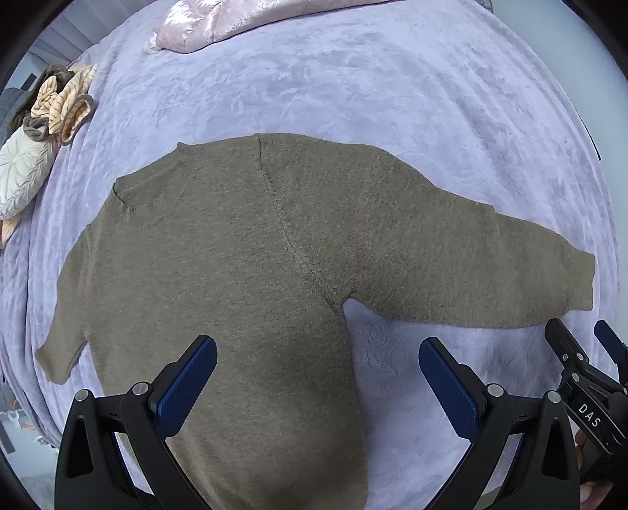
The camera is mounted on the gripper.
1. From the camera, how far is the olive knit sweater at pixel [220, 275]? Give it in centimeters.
23.2 cm
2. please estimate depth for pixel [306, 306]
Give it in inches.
8.7 in
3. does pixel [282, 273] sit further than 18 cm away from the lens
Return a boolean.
true
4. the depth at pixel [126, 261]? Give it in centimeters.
24.9 cm
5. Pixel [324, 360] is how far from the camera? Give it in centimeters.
21.6 cm
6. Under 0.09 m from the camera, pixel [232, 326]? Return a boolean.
false
